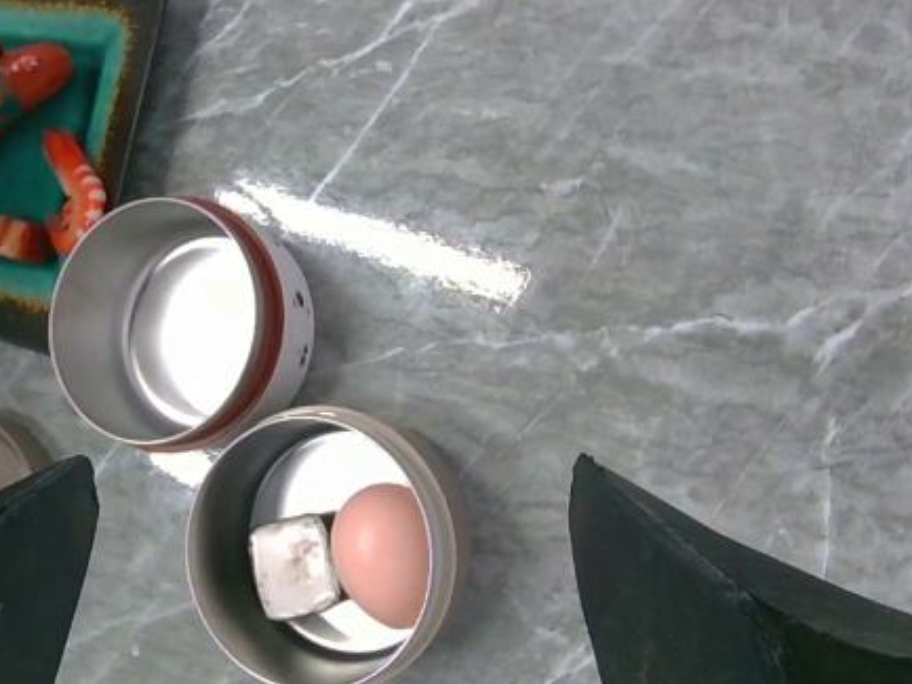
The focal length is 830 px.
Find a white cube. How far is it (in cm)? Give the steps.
Pixel: (293, 567)
Opposite edges: (282, 519), (305, 616)
Apparent size = √((305 − 282)² + (616 − 519)²) = 100 px
Physical size ≈ 4.2 cm
Distance = focal length × physical size / apparent size = 830 × 4.2 / 100 = 34.9 cm
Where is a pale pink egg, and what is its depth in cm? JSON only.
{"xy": [382, 554], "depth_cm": 32.7}
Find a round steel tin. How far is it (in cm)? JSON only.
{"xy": [209, 510], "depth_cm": 35.6}
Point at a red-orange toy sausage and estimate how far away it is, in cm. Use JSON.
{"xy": [15, 76], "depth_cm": 41.9}
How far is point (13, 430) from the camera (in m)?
0.447
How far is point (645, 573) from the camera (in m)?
0.108
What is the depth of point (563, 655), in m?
0.342
